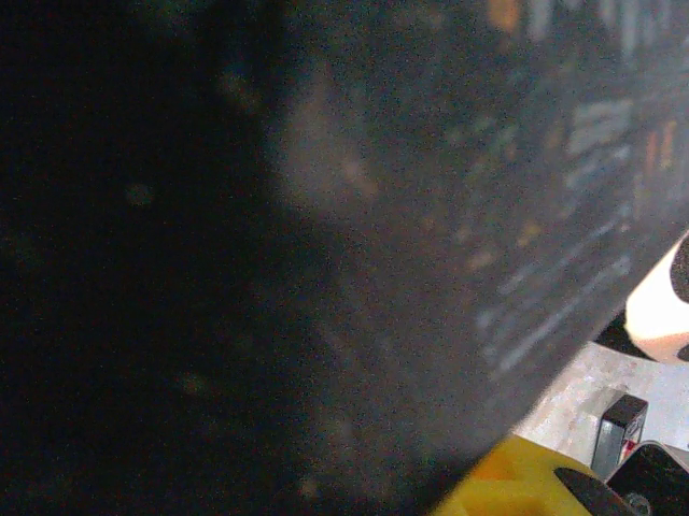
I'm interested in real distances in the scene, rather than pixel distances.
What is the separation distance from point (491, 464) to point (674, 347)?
0.14 metres

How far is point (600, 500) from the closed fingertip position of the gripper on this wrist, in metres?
0.05

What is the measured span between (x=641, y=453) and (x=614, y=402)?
300 millimetres

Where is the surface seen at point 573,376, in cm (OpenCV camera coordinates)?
(16.5, 8.1, 29.5)

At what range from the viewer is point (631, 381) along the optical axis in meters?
0.41

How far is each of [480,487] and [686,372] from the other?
0.62 meters

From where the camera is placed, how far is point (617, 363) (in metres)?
0.36

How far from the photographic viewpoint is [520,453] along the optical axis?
66 mm

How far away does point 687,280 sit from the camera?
0.446 ft

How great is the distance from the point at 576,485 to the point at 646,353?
0.467 ft

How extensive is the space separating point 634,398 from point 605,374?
0.265ft

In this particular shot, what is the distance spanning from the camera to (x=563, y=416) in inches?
11.73

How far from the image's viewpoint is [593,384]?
33.1cm

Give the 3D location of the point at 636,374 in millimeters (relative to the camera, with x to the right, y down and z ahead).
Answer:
(299, 113, 419)

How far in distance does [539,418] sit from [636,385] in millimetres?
239

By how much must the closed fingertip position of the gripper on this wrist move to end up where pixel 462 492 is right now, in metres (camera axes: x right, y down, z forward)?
(0.016, -0.002, -0.036)

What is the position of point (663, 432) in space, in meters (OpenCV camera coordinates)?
(0.405, 0.213, 0.520)

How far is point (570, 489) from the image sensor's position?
0.06 m

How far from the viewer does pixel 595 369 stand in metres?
0.33

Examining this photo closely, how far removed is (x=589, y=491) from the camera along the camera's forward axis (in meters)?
0.06
